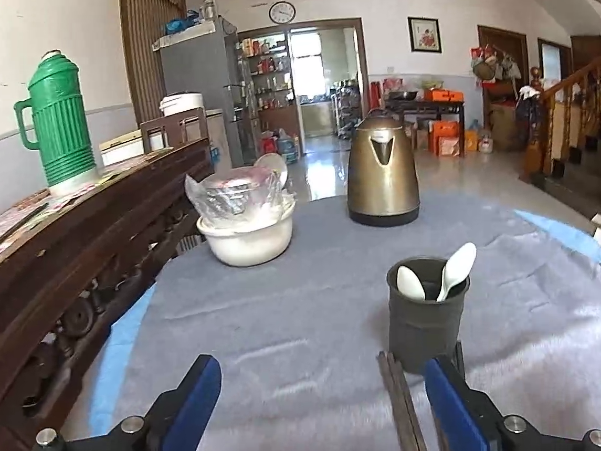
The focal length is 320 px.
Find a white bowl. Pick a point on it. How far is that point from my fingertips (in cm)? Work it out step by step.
Where the fingertips would meet: pixel (319, 358), depth: about 13.1 cm
White bowl: pixel (238, 249), depth: about 53.2 cm
Forward = object depth - fingertip depth = 53.2 - 13.1 = 40.1 cm
Right of the fingertips: about -13.9 cm
Down from the fingertips: about -7.7 cm
Total distance = sqrt(forward^2 + right^2 + down^2) = sqrt(40.1^2 + (-13.9)^2 + (-7.7)^2) = 43.1 cm
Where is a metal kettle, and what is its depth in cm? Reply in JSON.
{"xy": [383, 197], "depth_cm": 61.3}
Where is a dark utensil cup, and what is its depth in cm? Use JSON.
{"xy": [421, 327], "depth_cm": 28.5}
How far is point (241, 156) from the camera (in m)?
2.76
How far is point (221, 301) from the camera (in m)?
0.48
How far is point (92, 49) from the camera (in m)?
1.33
